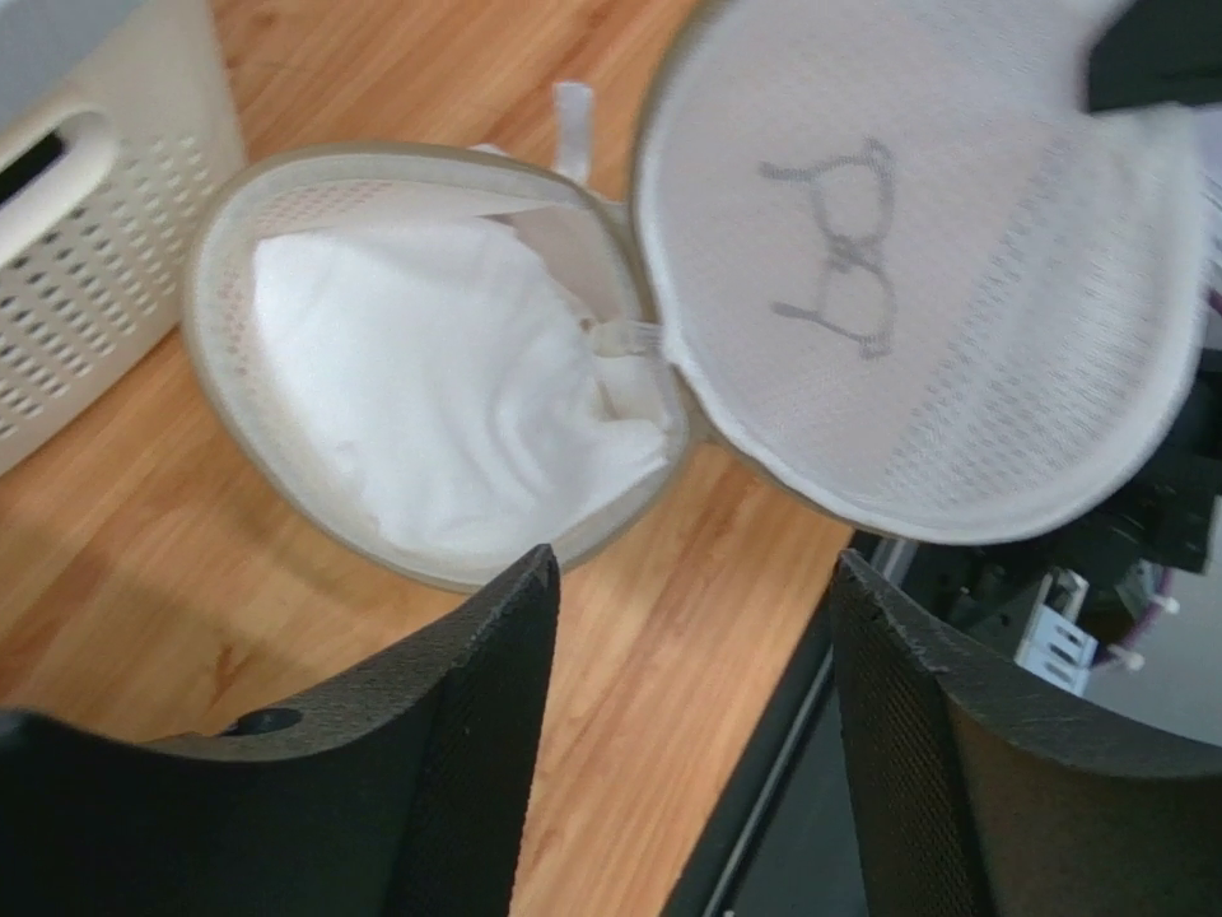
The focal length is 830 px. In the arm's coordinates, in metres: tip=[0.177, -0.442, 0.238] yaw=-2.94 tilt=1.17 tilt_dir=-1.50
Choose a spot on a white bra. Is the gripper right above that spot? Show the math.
White bra: pixel (446, 383)
Spot straight below the gripper: (540, 646)
Offset right in the picture ~ -0.049 m
Offset up in the picture ~ 0.095 m
Picture right, in the arm's axes = (cos(yaw), sin(yaw)) = (cos(-2.94), sin(-2.94)) = (-0.980, -0.200)
Picture up, in the arm's axes = (-sin(yaw), cos(yaw)) = (0.200, -0.980)
Move = offset right * picture right + offset up * picture up = -0.049 * (-0.980, -0.200) + 0.095 * (0.200, -0.980) = (0.067, -0.083) m
New position = tip + move = (0.177, -0.442) + (0.067, -0.083) = (0.244, -0.525) m
Distance to move = sqrt(0.067**2 + (-0.083)**2) = 0.107 m
Lined up (within 0.02 m)? 0.107 >= 0.02, so no
